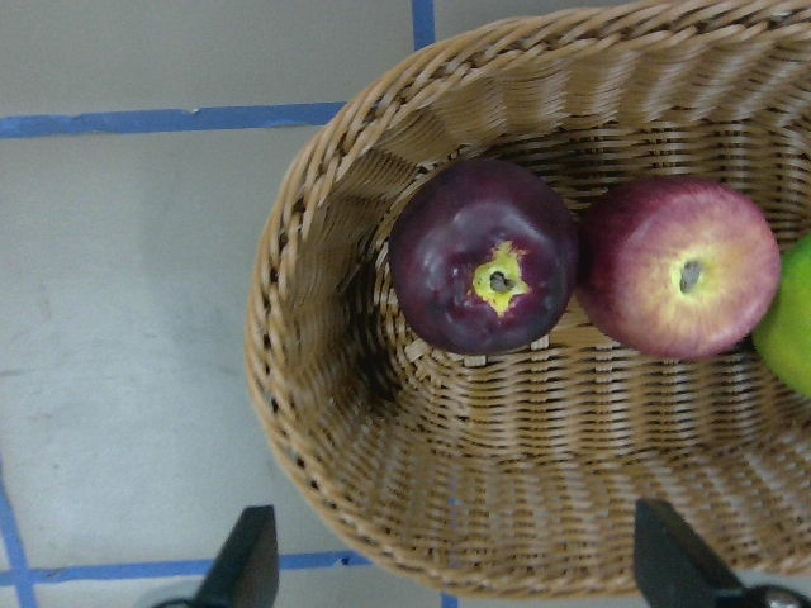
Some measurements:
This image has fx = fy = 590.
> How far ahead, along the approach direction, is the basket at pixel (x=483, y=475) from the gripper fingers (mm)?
Approx. 137 mm.
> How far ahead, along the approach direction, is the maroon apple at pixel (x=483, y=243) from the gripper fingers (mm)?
Approx. 66 mm.
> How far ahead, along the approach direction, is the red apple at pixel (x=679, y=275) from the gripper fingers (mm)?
Approx. 74 mm.
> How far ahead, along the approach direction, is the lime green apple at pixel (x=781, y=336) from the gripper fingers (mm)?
Approx. 105 mm.
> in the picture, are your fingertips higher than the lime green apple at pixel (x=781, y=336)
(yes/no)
No.
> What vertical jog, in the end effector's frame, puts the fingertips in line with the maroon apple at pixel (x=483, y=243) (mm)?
Move 73 mm up.
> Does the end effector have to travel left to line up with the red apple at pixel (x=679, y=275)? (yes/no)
no
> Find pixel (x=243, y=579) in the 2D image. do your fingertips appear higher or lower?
In the 2D image, the fingertips appear higher than pixel (x=243, y=579).
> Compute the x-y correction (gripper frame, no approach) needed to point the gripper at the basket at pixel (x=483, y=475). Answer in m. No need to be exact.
Move the gripper 0.03 m right and 0.05 m down.
